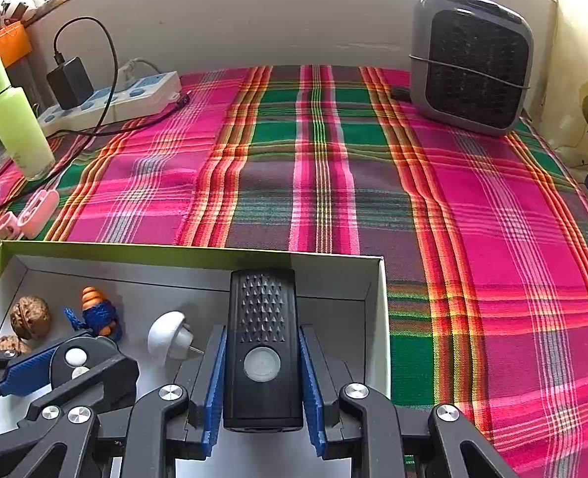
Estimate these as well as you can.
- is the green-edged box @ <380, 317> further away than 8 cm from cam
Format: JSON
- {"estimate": true}
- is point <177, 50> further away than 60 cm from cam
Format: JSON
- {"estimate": false}
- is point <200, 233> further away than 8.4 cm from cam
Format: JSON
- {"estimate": true}
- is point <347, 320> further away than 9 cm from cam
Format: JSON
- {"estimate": true}
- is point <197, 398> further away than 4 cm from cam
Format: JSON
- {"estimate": true}
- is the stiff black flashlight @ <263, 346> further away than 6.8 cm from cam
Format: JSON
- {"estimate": true}
